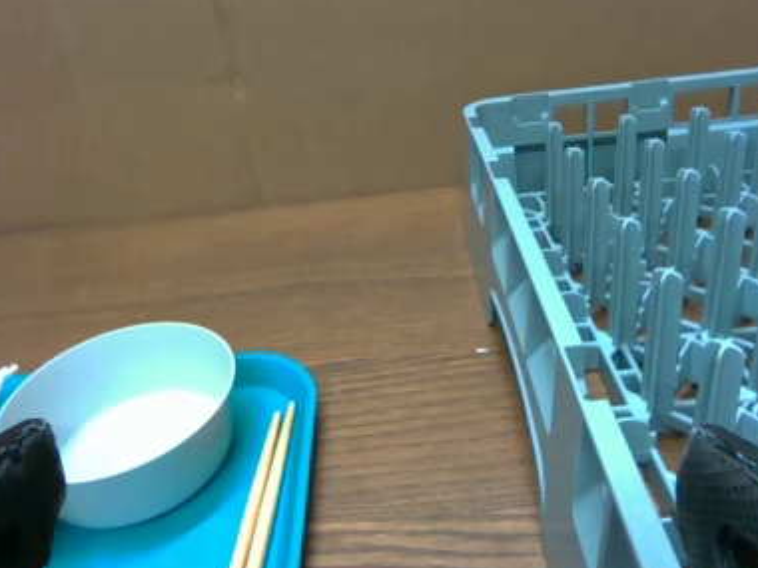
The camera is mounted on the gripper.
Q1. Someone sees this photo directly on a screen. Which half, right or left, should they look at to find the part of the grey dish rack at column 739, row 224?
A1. right

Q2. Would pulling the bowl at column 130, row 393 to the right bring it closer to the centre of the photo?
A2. yes

